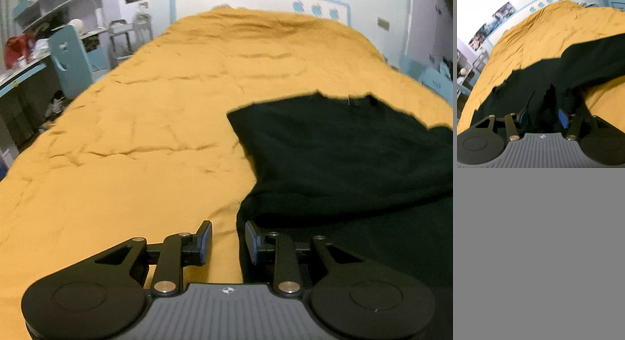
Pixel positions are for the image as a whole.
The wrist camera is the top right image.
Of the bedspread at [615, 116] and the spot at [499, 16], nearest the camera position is the bedspread at [615, 116].
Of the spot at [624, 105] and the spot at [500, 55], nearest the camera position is the spot at [624, 105].
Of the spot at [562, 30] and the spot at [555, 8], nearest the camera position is the spot at [562, 30].
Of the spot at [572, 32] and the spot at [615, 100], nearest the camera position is the spot at [615, 100].
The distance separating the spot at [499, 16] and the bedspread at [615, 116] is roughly 197.9 cm.
